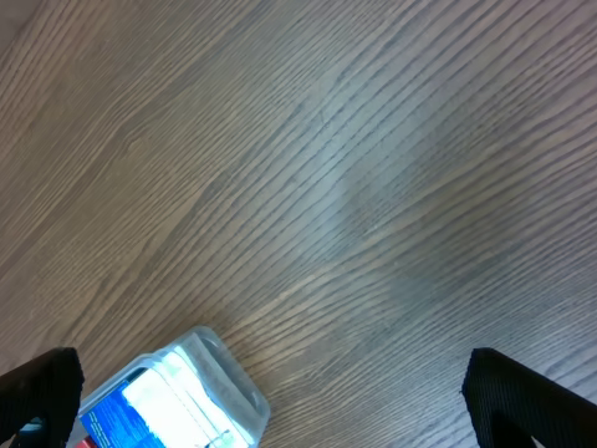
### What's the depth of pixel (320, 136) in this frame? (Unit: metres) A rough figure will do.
~0.34 metres

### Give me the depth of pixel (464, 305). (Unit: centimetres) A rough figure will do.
~33 centimetres

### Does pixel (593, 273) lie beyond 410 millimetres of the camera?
no

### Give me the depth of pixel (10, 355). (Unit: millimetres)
~455 millimetres

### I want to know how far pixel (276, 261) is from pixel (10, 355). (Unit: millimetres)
~359 millimetres

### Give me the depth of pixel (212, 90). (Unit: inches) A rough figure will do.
~14 inches

